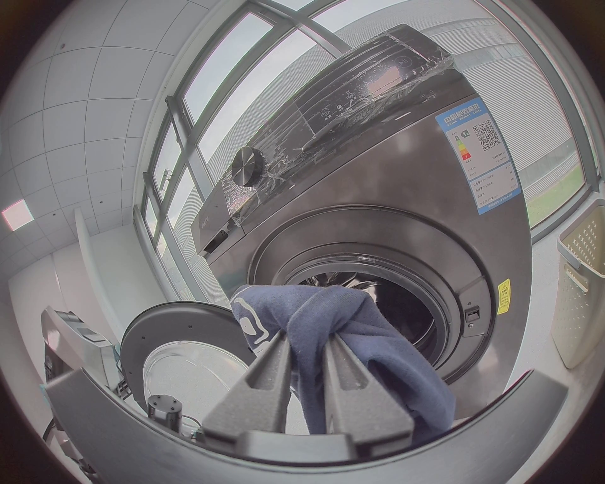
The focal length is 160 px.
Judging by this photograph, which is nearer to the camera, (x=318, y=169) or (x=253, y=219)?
(x=318, y=169)

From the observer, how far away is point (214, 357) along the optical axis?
0.896 feet

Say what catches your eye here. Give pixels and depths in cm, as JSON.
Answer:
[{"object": "cloth", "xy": [327, 327], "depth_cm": 7.3}]

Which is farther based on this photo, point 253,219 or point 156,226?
point 156,226

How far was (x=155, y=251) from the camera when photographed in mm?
2863

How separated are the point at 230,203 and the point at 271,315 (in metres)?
0.234

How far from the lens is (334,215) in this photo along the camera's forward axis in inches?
7.88

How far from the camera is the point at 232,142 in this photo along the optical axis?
3.866ft

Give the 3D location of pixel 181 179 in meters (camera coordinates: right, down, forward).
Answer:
(-1.496, -0.761, 1.652)

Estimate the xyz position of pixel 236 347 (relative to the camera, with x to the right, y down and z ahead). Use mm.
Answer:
(-147, 233, 305)

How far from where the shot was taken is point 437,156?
122mm

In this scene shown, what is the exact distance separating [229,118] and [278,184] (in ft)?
4.738

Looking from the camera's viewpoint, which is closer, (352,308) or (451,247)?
(352,308)

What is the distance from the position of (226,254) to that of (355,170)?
29.5cm

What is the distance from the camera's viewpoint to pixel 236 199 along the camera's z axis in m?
0.255

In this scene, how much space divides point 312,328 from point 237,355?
0.350m

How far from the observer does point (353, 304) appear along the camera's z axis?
0.083 m

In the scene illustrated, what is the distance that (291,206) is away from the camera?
0.219 m
